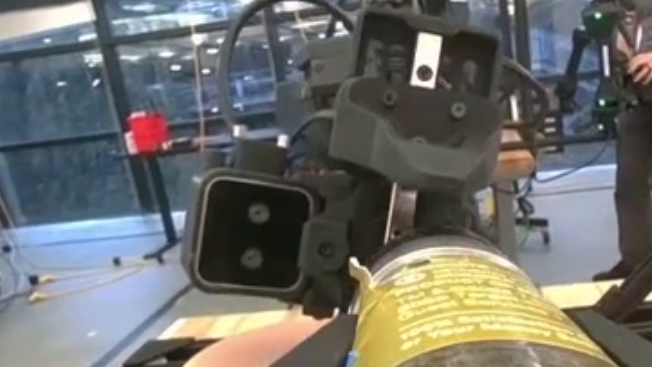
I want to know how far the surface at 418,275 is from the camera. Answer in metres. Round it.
Estimated at 0.10 m.
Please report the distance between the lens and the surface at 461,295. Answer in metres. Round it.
That's 0.08 m.
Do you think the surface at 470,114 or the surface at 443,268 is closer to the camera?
The surface at 443,268, by the look of it.
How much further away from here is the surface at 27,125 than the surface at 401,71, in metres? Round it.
About 4.83 m.
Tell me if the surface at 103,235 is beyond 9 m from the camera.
No
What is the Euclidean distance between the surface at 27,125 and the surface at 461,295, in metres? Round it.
About 5.50 m.
